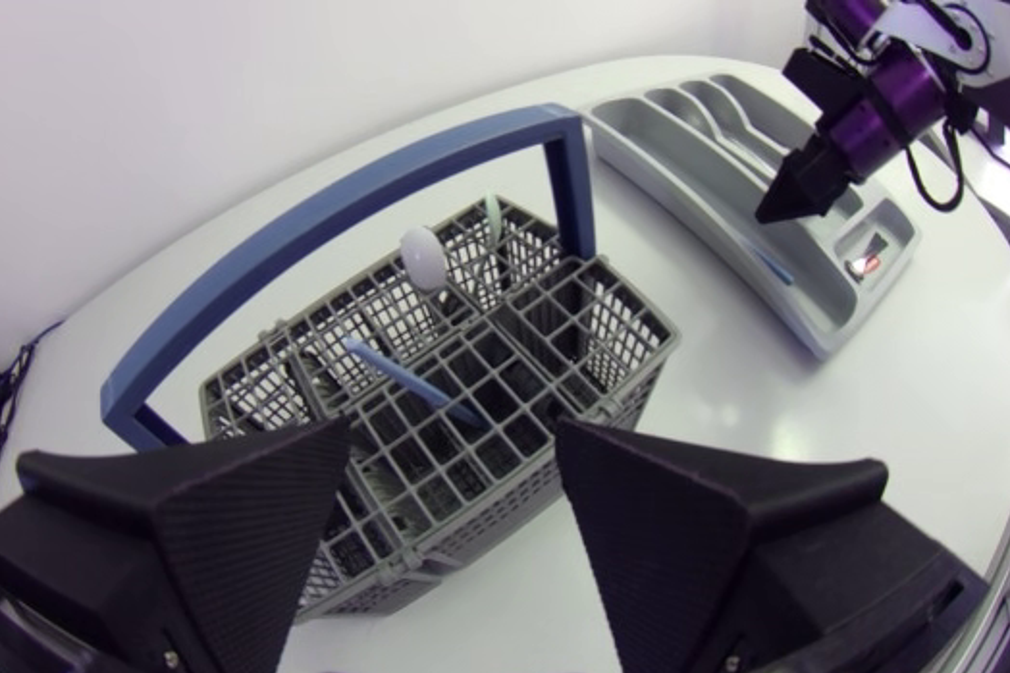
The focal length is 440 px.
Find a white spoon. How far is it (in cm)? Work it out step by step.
Pixel: (423, 255)
Opposite edges: (412, 227), (438, 292)
Size in the image = √((438 - 412)² + (292 - 227)²) = 70 px
True size ≈ 3.7 cm
Depth = focal length · true size / size in the image = 440 · 3.7 / 70 = 23.3 cm
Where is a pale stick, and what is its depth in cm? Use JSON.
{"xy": [492, 222], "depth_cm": 23.5}
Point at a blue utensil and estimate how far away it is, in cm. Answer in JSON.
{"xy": [413, 376], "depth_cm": 18.7}
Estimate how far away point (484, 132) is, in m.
0.142
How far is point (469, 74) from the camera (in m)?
0.591
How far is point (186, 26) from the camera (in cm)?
37.3
